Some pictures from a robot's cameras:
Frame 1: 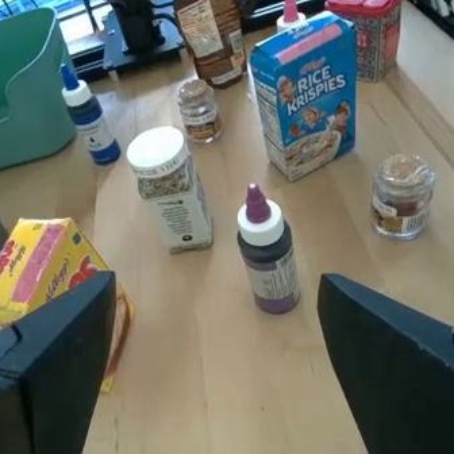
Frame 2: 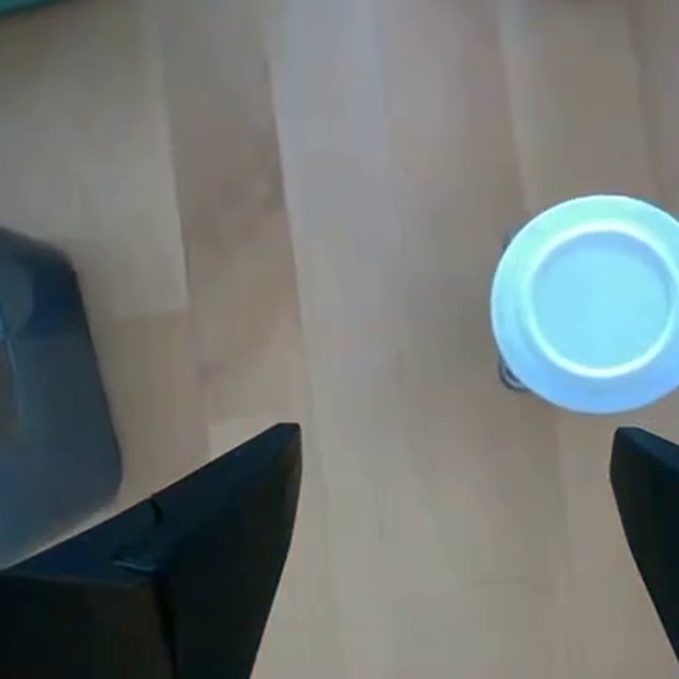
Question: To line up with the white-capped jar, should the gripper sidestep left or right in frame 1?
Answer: left

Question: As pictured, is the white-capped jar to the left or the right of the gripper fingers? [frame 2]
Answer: right

